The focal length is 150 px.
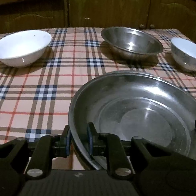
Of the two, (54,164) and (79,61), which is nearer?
(54,164)

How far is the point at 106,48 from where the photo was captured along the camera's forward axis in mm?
395

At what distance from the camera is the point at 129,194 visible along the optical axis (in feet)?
0.155

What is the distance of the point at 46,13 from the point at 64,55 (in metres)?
0.387

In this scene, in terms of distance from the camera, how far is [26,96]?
0.250 m

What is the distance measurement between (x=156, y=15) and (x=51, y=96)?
0.647 metres

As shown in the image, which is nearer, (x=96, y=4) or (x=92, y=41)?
(x=92, y=41)

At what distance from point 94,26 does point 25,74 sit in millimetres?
470

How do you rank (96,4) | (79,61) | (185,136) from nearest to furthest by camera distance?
(185,136) → (79,61) → (96,4)

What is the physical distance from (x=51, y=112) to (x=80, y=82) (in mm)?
88

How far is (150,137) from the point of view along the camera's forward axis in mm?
193

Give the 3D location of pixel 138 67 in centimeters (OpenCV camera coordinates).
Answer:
(9.8, -7.3, 34.6)

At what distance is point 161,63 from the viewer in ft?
1.246

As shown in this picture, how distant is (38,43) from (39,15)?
0.354m

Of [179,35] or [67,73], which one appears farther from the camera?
[179,35]

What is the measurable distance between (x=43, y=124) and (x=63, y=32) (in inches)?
13.94

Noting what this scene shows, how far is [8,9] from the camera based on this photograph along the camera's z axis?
1.693ft

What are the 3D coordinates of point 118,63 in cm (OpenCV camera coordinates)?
(5.0, -8.2, 34.9)

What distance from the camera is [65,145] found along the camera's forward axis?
0.101m

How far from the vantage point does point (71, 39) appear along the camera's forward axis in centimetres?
41.5

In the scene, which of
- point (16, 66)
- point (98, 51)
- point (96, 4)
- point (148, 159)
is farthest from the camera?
point (96, 4)

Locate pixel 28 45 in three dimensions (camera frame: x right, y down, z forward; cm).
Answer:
(-17.9, -13.8, 34.3)

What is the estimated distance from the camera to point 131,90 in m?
0.244
